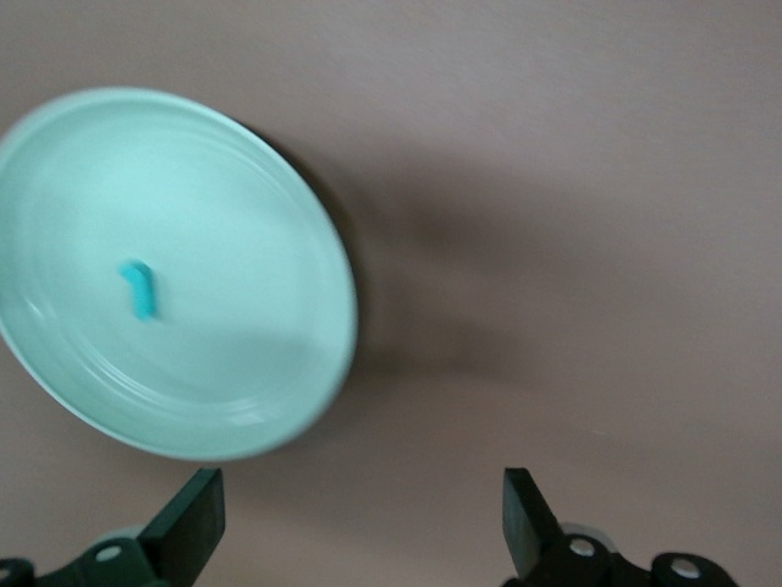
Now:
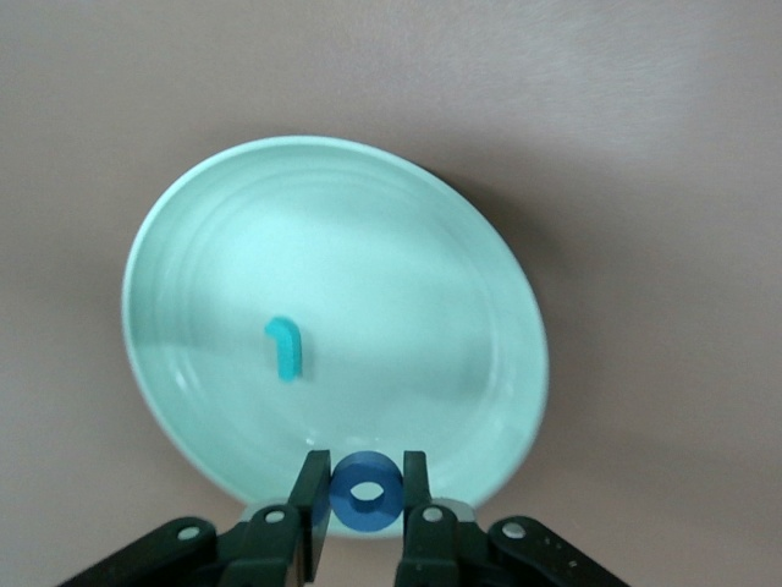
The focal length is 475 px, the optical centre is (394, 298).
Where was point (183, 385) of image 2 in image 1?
[37, 316]
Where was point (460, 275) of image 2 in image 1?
[285, 223]
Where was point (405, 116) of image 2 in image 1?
[240, 84]
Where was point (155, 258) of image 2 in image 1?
[10, 191]
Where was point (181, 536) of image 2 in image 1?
on the gripper
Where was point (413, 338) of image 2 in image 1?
[249, 278]
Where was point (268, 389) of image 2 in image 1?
[121, 324]
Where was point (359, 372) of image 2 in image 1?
[203, 309]
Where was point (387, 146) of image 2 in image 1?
[226, 108]
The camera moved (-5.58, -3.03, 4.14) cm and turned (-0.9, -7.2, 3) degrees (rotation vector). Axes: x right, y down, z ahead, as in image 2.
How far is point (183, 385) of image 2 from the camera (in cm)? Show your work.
Same point in image 1: (37, 316)
Lens distortion: small
Without the rotation = (37, 316) rotated by (0.9, 7.2, -3) degrees = (124, 323)
Shift in y = 323 - 385 = -62 px
Pixels from centre = 323 - 298 = 25 px
Depth = (focal length * move down - pixels from centre * move ahead) / shift = (475 * (-3.03) - 25 * 4.14) / (-62) = (-1439.25 - 103.5) / (-62) = -1542.75 / (-62) = 24.9 cm
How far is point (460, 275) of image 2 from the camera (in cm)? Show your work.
Same point in image 1: (285, 223)
Lens distortion: small
Without the rotation = (285, 223) rotated by (0.9, 7.2, -3) degrees = (342, 221)
Shift in x = 342 - 460 = -118 px
Pixels from centre = 342 - 394 = -52 px
Depth = (focal length * move right - pixels from centre * move ahead) / shift = (475 * (-5.58) - (-52) * 4.14) / (-118) = (-2650.5 - (-215.28)) / (-118) = -2435.22 / (-118) = 20.6 cm
